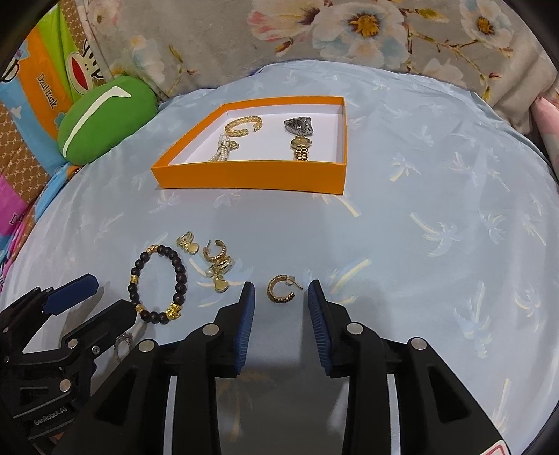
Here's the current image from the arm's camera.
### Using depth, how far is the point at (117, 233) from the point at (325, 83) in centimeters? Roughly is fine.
42 cm

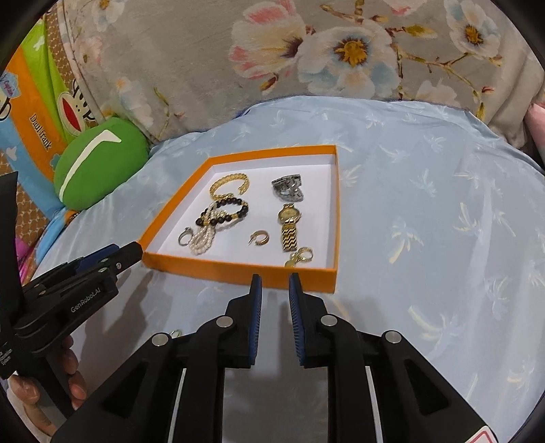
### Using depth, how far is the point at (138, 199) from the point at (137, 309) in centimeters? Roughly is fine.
27 cm

